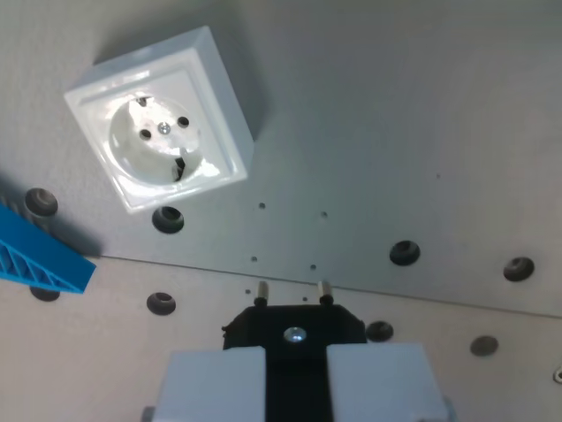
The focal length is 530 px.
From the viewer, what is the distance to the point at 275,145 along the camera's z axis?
287 millimetres

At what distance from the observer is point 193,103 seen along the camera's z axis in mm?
227

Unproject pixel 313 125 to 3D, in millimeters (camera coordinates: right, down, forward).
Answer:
(17, -45, 283)

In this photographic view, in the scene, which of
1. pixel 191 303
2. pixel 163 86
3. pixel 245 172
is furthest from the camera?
pixel 191 303

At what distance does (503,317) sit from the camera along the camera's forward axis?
0.344 meters

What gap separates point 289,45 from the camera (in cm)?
26.4

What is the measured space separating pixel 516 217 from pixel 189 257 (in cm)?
18.8

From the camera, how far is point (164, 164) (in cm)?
25.2

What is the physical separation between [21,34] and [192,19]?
8.2cm

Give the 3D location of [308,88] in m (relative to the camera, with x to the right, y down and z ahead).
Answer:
(0.014, -0.062, 0.274)

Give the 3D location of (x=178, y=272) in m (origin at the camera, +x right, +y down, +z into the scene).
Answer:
(-0.061, 0.037, 0.325)

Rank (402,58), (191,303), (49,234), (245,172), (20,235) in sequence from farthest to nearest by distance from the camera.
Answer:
(191,303), (49,234), (20,235), (402,58), (245,172)

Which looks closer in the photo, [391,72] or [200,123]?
[200,123]

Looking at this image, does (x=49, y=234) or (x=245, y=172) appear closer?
(x=245, y=172)

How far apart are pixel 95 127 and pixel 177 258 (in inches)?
4.34

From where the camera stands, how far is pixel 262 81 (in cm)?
27.2

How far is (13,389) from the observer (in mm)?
371

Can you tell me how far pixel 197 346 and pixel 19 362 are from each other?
117 mm

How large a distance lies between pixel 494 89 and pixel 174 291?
211mm

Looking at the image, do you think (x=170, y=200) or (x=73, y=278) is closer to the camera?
(x=170, y=200)

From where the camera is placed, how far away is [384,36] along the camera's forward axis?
26.3 centimetres

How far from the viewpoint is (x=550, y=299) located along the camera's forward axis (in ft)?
1.108

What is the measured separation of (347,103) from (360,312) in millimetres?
134
